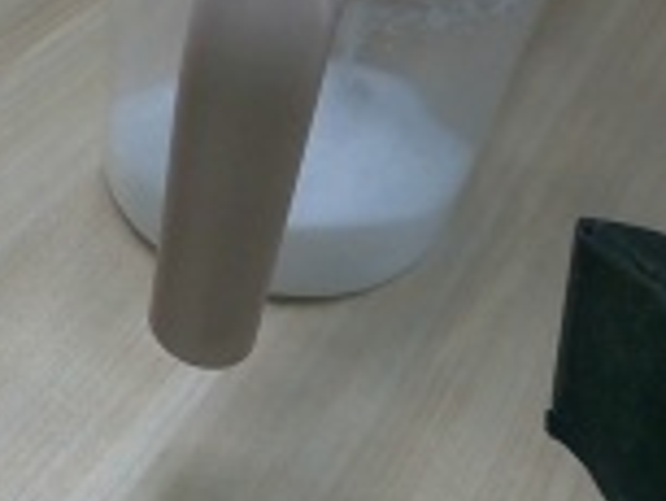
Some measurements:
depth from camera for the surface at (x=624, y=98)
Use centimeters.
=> Looks like 26.7 centimeters.
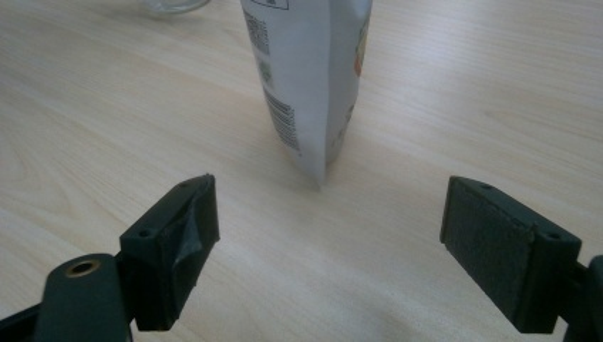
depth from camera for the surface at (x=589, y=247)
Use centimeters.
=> Looks like 14.7 centimeters.
